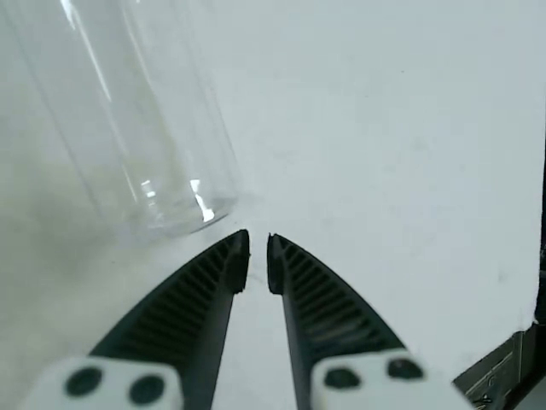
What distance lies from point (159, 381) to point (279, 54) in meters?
0.139

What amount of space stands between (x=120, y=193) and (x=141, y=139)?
0.067ft

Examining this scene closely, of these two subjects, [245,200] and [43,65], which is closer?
[43,65]

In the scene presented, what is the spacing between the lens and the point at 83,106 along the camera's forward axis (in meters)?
0.127

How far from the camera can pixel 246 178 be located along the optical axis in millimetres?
166

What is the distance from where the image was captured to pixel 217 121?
0.501 feet

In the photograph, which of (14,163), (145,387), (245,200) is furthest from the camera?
(245,200)

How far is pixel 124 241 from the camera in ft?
0.454

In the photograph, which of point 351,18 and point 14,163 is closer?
point 14,163

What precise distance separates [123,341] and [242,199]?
8.9 centimetres

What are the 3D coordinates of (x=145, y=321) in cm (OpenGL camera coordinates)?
(-3.2, -2.8, -9.2)

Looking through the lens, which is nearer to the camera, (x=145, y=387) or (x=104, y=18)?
(x=145, y=387)

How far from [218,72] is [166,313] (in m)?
0.097

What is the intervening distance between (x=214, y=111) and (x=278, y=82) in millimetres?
35

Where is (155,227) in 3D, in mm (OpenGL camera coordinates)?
(-47, -8, -145)

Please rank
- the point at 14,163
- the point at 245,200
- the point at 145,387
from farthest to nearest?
the point at 245,200
the point at 14,163
the point at 145,387

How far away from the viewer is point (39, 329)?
0.126m

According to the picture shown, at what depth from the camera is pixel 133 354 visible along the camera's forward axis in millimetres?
82

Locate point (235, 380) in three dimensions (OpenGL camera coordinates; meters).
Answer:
(-0.020, -0.079, -0.173)

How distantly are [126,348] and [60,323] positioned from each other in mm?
61

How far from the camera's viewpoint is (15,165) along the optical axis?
0.116m

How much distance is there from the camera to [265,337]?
0.585 ft

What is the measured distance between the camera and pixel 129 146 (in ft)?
0.444
